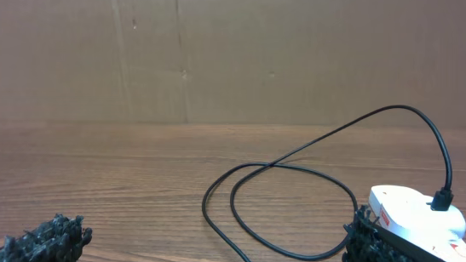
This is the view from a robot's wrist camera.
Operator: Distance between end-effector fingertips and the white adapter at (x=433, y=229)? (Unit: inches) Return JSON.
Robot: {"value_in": 10.6}
